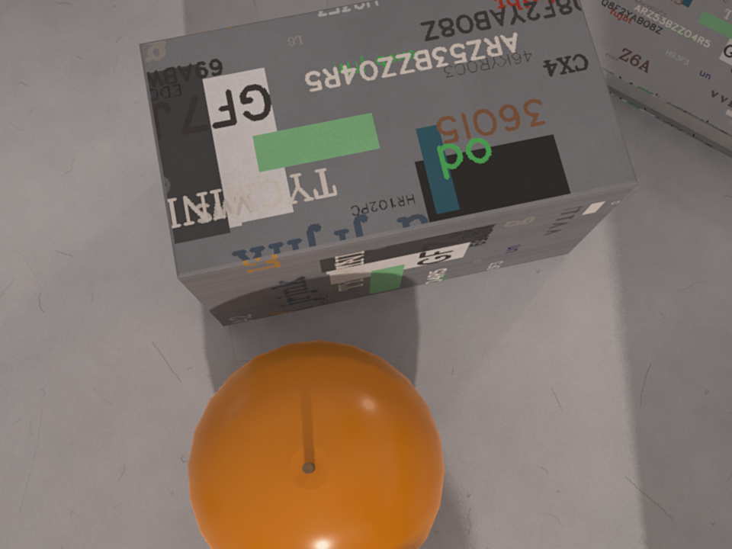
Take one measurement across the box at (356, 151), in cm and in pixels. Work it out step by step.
True size ≈ 11.9 cm
Opposite edges: (162, 188), (612, 104)
Size in the image = √((612 - 162)² + (188 - 104)²) = 458 px
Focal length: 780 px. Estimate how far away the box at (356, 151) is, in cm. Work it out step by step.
Distance from the camera = focal length × true size / size in the image = 780 × 11.9 / 458 = 20.3 cm
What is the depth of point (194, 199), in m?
0.20
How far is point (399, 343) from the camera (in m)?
0.26
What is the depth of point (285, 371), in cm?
20.0
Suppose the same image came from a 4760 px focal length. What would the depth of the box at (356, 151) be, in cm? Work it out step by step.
Distance from the camera = focal length × true size / size in the image = 4760 × 11.9 / 458 = 123.7 cm
